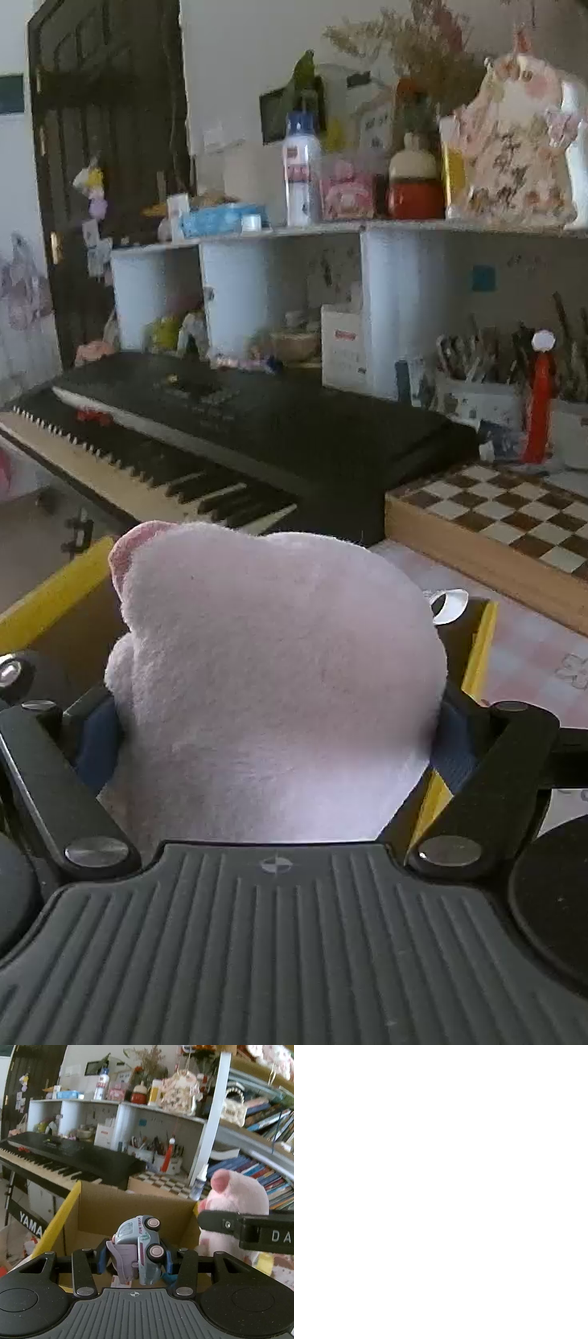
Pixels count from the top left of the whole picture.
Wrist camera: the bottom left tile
Less than 30 cm from the camera: is that where point [63, 1115] is? (Y/N)
N
How far is the grey toy truck @ [146, 1248] from point [20, 1192], in centimeters? Tell me briefly.
My estimate is 203.7 cm.
What's the depth of point [121, 1135] in this frame, in centimeters? Tell me briefly.
About 80.9 cm.
Estimate the distance between the camera and the pig @ [241, 1194]. (Unit: centimeters) Tell me briefly.
The depth is 12.6 cm.
What distance is the open cardboard box @ [112, 1207] from the camera at, in centimeters? Tell me briefly.
I'd say 31.4 cm.
